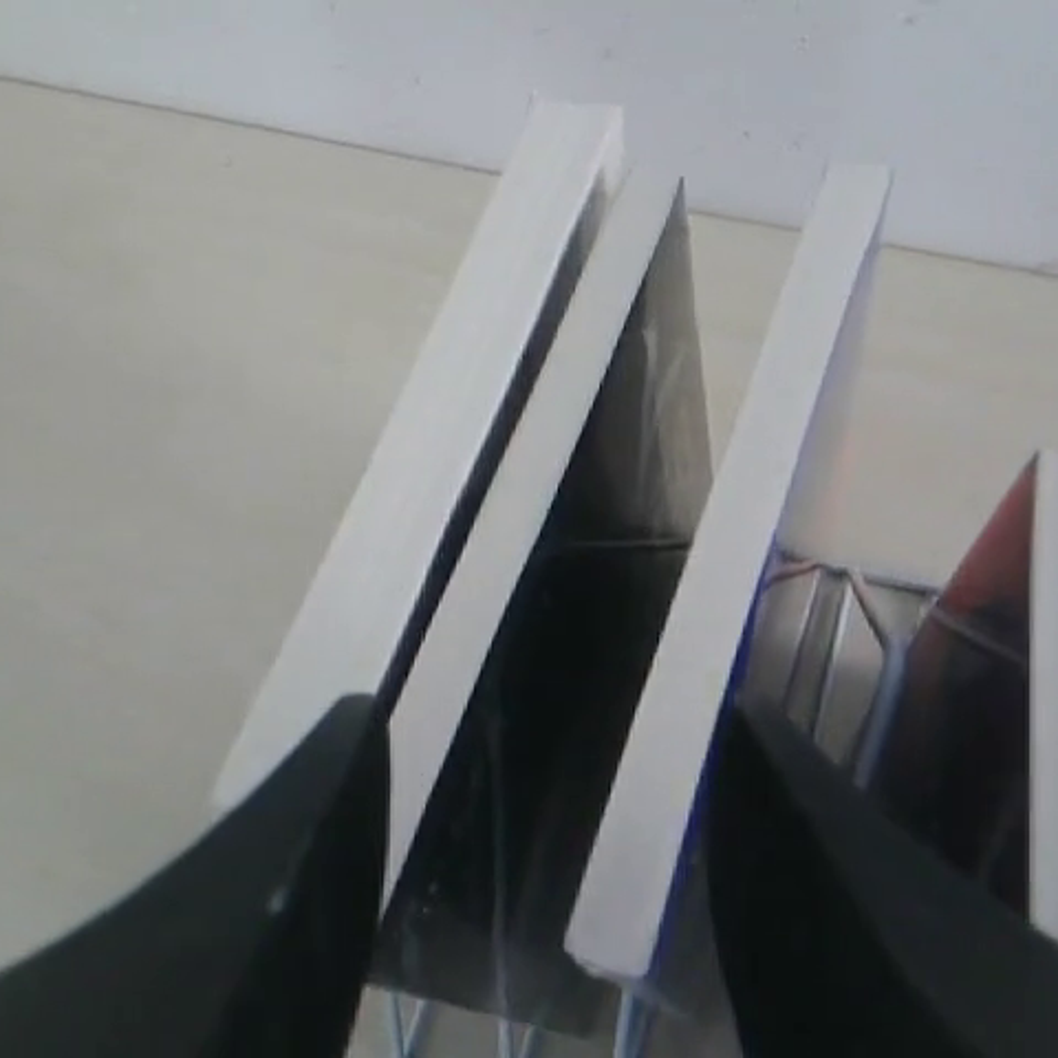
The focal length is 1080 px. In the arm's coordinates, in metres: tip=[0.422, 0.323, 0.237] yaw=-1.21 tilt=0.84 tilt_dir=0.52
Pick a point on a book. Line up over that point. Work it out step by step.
Book: at (380, 578)
Spot straight below the gripper: (588, 820)
Error right in the image ≈ -0.032 m
Error up in the image ≈ 0.037 m
Image right, in the arm's axes = (cos(yaw), sin(yaw)) = (cos(-1.21), sin(-1.21)) = (0.353, -0.936)
Image up, in the arm's axes = (-sin(yaw), cos(yaw)) = (0.936, 0.353)
Move = error right × image right + error up × image up = -0.032 × (0.353, -0.936) + 0.037 × (0.936, 0.353) = (0.023, 0.043) m
Goal = tip + move = (0.422, 0.323) + (0.023, 0.043) = (0.445, 0.366) m
Distance to move = √(0.023² + 0.043²) = 0.049 m
Already lined up (within 0.02 m)? 0.049 ≥ 0.02, so no
